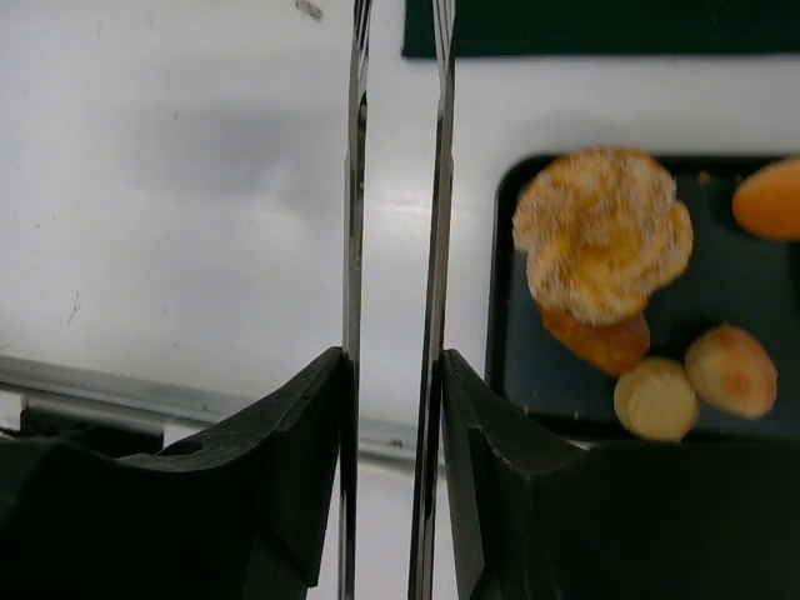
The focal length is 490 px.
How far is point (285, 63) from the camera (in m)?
0.46
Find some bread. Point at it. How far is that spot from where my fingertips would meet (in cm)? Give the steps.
Where the fingertips would meet: pixel (391, 359), depth ≈ 14.9 cm
Bread: pixel (731, 371), depth ≈ 35.1 cm
Ahead = object depth - fingertip depth = 35.1 - 14.9 = 20.2 cm
Right of the fingertips ≈ 23.8 cm
Down from the fingertips ≈ 3.5 cm
Total distance = √(ahead² + right² + down²) = √(20.2² + 23.8² + 3.5²) = 31.4 cm
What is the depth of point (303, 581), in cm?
9.7
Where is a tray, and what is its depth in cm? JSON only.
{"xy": [740, 280], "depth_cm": 39.0}
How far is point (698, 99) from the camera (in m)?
0.38
